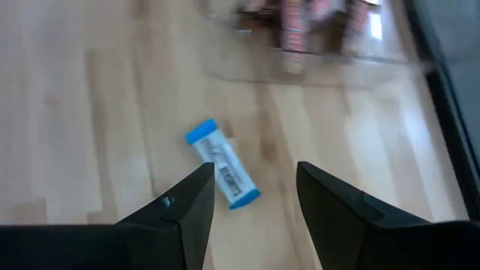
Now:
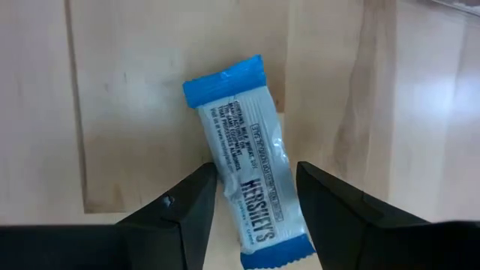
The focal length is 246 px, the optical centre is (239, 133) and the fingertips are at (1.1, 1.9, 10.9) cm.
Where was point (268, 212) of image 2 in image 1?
[235, 180]
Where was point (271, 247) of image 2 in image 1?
[241, 198]
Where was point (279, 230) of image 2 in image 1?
[242, 188]
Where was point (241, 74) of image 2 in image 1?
[207, 127]
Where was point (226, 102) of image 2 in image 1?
[203, 138]
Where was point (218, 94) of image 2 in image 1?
[199, 136]
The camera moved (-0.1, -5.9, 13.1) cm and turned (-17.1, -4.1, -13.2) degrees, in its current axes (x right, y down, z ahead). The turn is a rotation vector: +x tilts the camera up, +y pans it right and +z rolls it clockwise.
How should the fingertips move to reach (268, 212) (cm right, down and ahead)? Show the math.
Match in image 1: (235, 180)
Lens distortion: small
Corrected for the turn = (235, 180) rotated by (17.1, 4.1, 13.2) degrees = (250, 106)
Parallax in y = 106 − 212 = -106 px
Pixels from centre = 106 − 133 = -27 px
Depth = (focal length × move down − pixels from centre × move ahead) ÷ parallax = (246 × (-5.9) − (-27) × 13.1) ÷ (-106) = (-1451.4 − (-353.7)) ÷ (-106) = -1097.7 ÷ (-106) = 10.4 cm
Right of the camera = (x − centre x) × depth ÷ focal length = (268 − 239) × 10.4 ÷ 246 = 1.2 cm
Down from the camera = (y − centre y) × depth ÷ focal length = (212 − 133) × 10.4 ÷ 246 = 3.3 cm
Offset = (right, down, depth) − fingertips = (1.2, 3.3, 10.4) − (1.1, 1.9, 10.9) = (0.1, 1.4, -0.5) cm
Would closing now pinch that exact spot? maybe
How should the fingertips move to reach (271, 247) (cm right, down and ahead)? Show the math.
Match in image 1: (241, 198)
Lens distortion: small
Corrected for the turn = (241, 198) rotated by (17.1, 4.1, 13.2) degrees = (252, 125)
Parallax in y = 125 − 247 = -122 px
Pixels from centre = 125 − 133 = -8 px
Depth = (focal length × move down − pixels from centre × move ahead) ÷ parallax = (246 × (-5.9) − (-8) × 13.1) ÷ (-122) = (-1451.4 − (-104.8)) ÷ (-122) = -1346.6 ÷ (-122) = 11.0 cm
Right of the camera = (x − centre x) × depth ÷ focal length = (271 − 239) × 11.0 ÷ 246 = 1.4 cm
Down from the camera = (y − centre y) × depth ÷ focal length = (247 − 133) × 11.0 ÷ 246 = 5.1 cm
Offset = (right, down, depth) − fingertips = (1.4, 5.1, 11.0) − (1.1, 1.9, 10.9) = (0.3, 3.2, 0.1) cm
Would closing now pinch that exact spot? no
